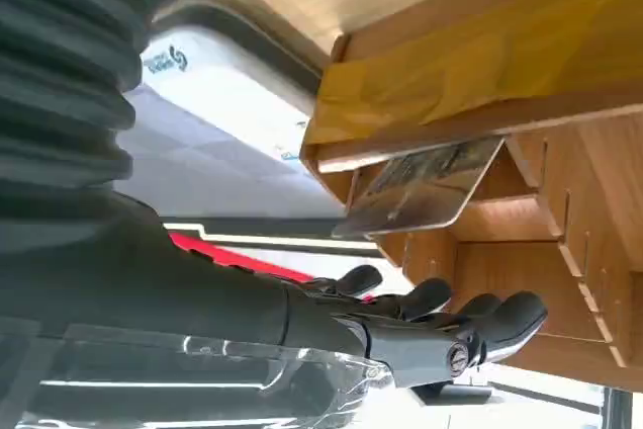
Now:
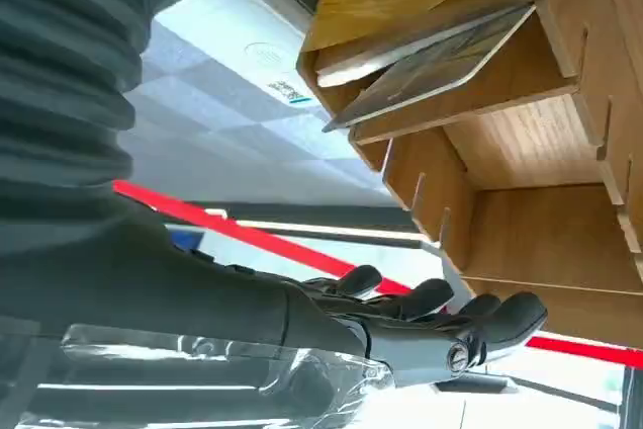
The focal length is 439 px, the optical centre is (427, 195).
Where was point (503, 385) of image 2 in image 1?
[488, 396]
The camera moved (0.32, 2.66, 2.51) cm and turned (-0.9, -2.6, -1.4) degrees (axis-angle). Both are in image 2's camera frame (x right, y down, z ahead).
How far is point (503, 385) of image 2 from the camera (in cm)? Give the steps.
Same point in image 1: (488, 396)
Lens distortion: small
Without the rotation = (488, 396) rotated by (0.9, 2.6, 1.4) degrees = (503, 391)
Parallax in y = 391 - 385 = 6 px, too small to triangulate
Depth by eye ≈ 129.2 cm
